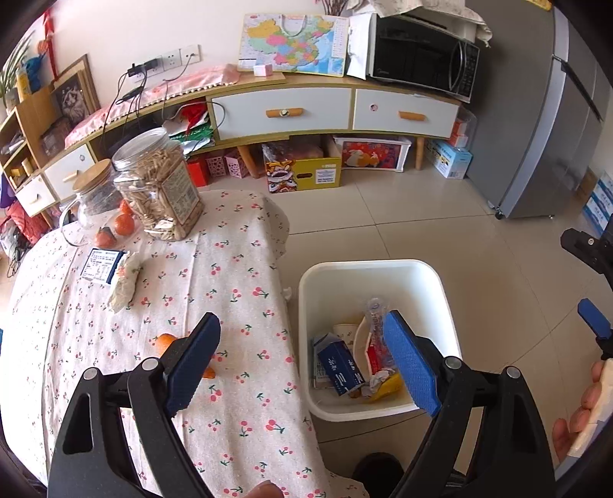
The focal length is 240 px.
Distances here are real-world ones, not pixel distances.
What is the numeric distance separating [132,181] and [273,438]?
330mm

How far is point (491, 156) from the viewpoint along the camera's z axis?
0.73m

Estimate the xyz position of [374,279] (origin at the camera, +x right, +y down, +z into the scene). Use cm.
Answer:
(11.6, 4.1, 36.8)

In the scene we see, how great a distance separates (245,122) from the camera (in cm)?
70.1

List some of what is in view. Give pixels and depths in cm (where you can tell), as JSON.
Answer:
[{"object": "desk", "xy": [229, 276], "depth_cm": 28.1}, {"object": "blue paper carton", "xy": [340, 367], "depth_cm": 41.4}, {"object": "clear plastic jar", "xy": [157, 184]}, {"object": "wooden lid", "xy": [91, 176]}, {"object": "white bin", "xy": [437, 283], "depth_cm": 32.4}]

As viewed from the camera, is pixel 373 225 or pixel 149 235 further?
pixel 373 225

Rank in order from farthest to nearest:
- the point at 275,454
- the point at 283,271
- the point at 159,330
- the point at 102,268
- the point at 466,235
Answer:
the point at 466,235 → the point at 283,271 → the point at 102,268 → the point at 159,330 → the point at 275,454

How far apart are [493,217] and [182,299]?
3.821 feet

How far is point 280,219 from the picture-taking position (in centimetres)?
47.4

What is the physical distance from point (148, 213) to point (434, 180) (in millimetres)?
1102

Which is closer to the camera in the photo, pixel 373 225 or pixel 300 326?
pixel 300 326

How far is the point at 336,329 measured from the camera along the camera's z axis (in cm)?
50.3

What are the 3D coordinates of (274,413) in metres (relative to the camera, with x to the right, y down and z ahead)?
(-0.026, 0.154, 0.188)

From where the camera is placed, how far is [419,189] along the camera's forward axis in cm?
89.0

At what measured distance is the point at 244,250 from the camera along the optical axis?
0.31 meters

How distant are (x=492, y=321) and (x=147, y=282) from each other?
0.85m

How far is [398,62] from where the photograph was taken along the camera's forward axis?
1.730 ft

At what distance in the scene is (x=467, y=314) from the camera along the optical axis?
0.55 meters
